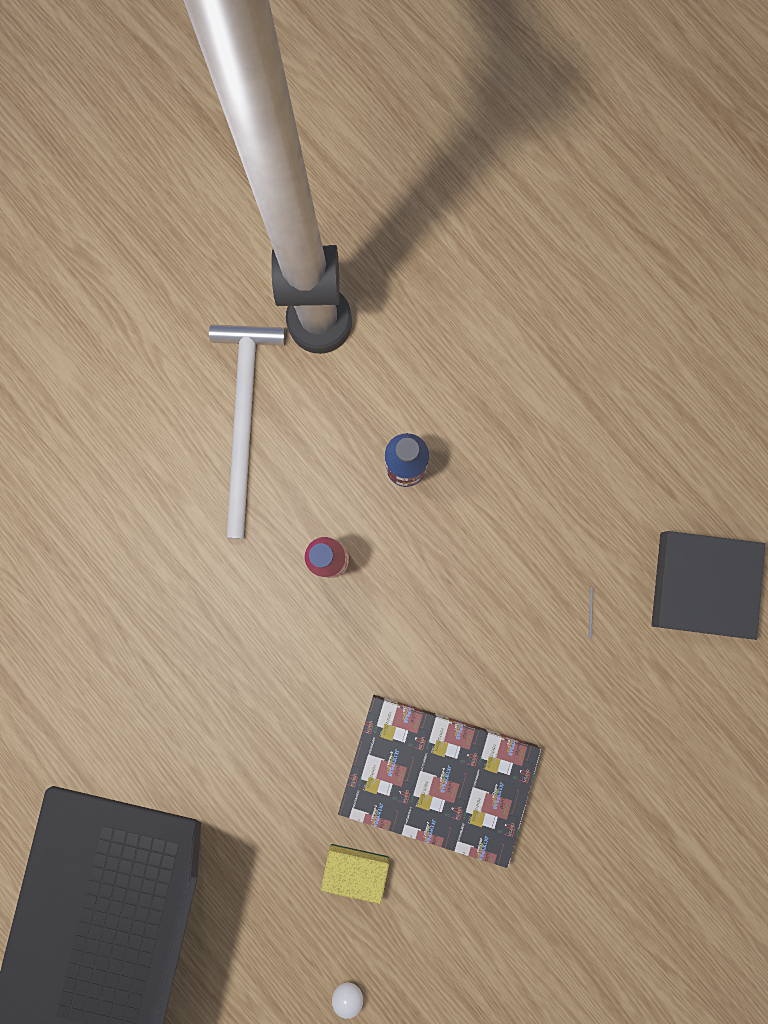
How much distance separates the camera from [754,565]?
3.841 ft

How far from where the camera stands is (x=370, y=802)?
115.3 cm

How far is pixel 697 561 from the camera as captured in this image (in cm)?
117.3

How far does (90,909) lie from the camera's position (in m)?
1.17

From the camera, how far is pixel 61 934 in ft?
3.82

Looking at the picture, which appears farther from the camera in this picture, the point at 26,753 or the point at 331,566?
the point at 26,753

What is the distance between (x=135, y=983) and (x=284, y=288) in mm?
967

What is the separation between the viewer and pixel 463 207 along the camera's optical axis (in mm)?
1263

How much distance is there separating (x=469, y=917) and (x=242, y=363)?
85.5 cm

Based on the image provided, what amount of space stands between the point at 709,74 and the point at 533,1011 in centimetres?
140.1

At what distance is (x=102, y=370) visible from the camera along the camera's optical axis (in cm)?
124.9

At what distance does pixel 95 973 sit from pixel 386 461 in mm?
819

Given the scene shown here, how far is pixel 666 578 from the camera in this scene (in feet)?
3.84

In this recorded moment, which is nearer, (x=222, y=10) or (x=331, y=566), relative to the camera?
(x=222, y=10)

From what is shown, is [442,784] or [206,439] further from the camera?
[206,439]

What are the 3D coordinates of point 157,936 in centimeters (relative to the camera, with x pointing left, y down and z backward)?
(31.6, 59.3, -116.2)

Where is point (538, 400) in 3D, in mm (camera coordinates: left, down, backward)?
(-229, -165, -1234)
